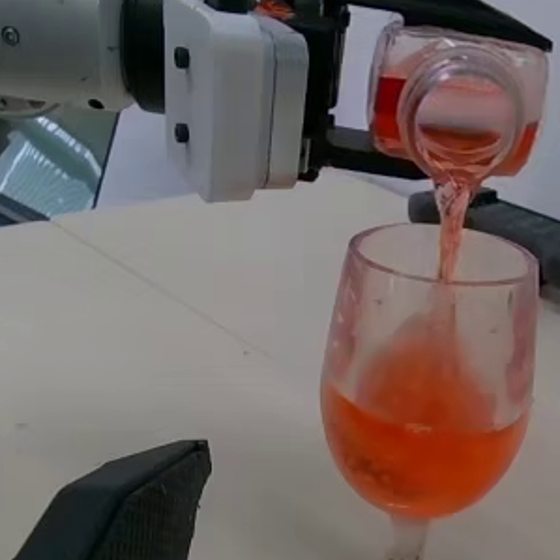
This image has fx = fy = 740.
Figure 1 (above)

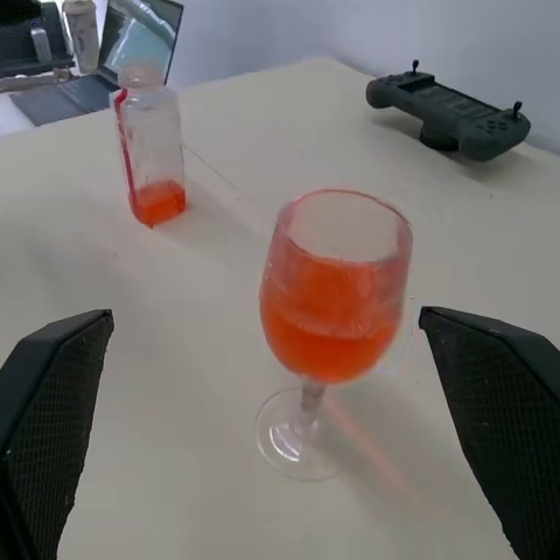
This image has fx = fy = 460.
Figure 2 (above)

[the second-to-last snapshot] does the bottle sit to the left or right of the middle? right
